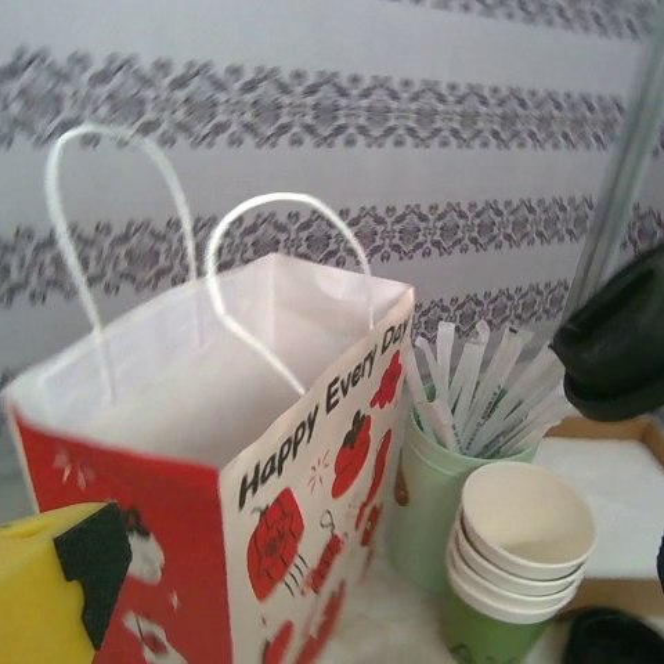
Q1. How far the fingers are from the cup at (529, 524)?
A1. roughly 31.1 centimetres

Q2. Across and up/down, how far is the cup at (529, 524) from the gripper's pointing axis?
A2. 9.4 centimetres to the right, then 20.8 centimetres down

